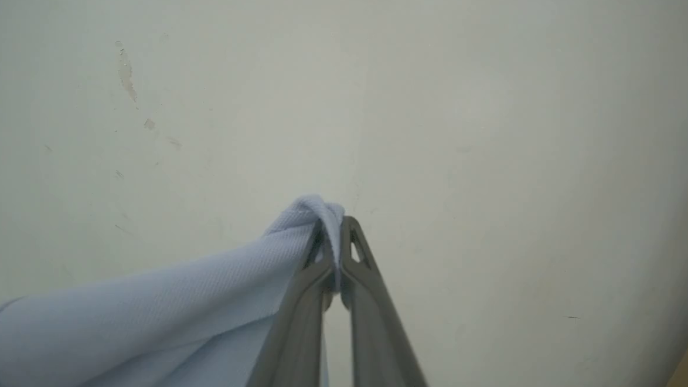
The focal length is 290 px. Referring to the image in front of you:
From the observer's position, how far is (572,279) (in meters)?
0.498

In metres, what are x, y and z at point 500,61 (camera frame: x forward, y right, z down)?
(0.412, 0.226, -0.190)

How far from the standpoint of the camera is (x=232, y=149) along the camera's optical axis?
0.439 m

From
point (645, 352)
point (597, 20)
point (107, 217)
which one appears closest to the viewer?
point (597, 20)

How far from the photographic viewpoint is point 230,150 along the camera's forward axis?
17.29 inches

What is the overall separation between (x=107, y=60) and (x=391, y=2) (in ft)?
1.394

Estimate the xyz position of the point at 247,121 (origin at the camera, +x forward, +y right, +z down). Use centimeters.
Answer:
(43.0, -14.6, -10.8)

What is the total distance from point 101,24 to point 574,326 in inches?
36.40

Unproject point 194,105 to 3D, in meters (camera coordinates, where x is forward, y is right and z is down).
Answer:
(0.424, -0.225, -0.131)

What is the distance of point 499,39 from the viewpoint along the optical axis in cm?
40.5

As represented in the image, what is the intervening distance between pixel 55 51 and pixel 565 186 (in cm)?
81.5

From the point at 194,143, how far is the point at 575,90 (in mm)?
578

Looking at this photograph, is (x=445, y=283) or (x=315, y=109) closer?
(x=315, y=109)

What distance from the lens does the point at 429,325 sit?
51.5 cm

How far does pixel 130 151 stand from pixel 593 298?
0.818m

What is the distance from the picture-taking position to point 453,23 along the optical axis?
40.0 cm

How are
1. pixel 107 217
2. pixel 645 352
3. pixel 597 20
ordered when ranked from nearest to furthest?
pixel 597 20, pixel 107 217, pixel 645 352

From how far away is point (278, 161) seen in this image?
0.444m

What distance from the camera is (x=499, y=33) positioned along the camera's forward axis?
0.403m

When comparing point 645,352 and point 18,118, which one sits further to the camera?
point 645,352

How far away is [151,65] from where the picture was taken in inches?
16.15

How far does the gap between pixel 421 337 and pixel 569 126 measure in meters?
0.422
